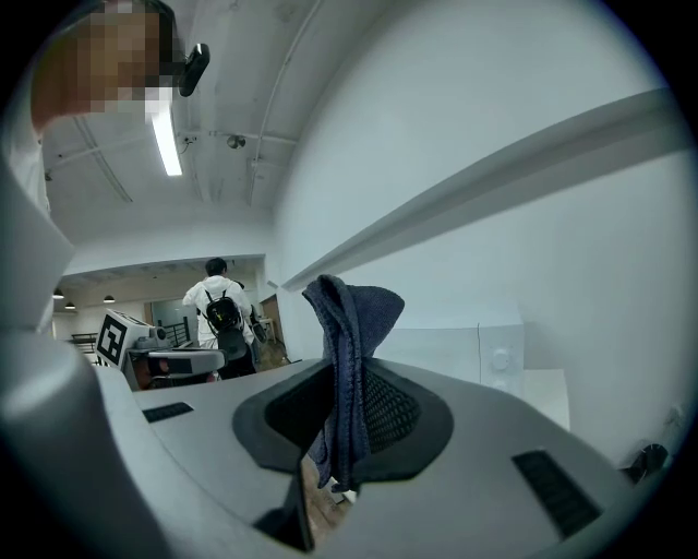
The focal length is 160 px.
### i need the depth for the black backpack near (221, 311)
The black backpack near (221, 311) sits about 114.5 cm away.

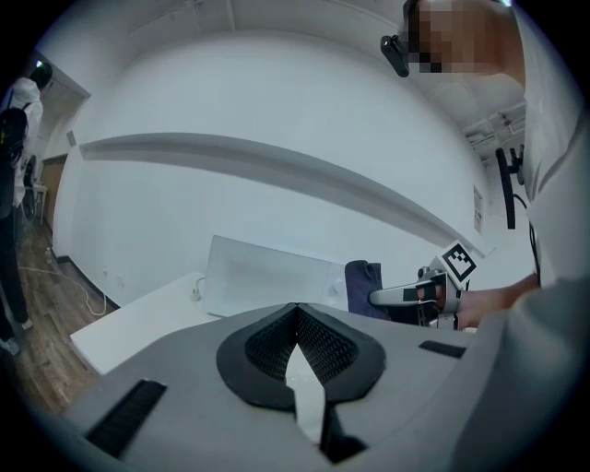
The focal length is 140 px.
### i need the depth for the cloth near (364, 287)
The cloth near (364, 287) sits about 21.9 cm away.

